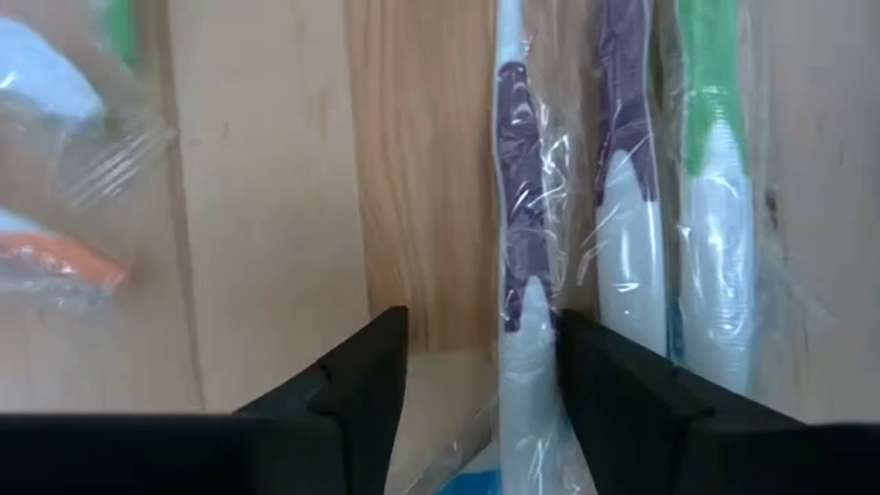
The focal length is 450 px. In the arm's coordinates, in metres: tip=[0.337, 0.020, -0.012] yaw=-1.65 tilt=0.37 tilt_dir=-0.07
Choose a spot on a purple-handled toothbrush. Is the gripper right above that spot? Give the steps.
Purple-handled toothbrush: pixel (520, 235)
Where the gripper would land: (483, 325)
Error right in the image ~ 0.006 m
Error up in the image ~ 0.022 m
Image right, in the arm's axes = (cos(yaw), sin(yaw)) = (cos(-1.65), sin(-1.65)) = (-0.079, -0.997)
Image up, in the arm's axes = (-sin(yaw), cos(yaw)) = (0.997, -0.079)
Move = error right * image right + error up * image up = 0.006 * (-0.079, -0.997) + 0.022 * (0.997, -0.079) = (0.021, -0.008) m
Goal = tip + move = (0.337, 0.020) + (0.021, -0.008) = (0.358, 0.012) m
Length of the move = sqrt(0.021**2 + (-0.008)**2) = 0.022 m
Lined up (within 0.02 m)? 0.022 >= 0.02, so no
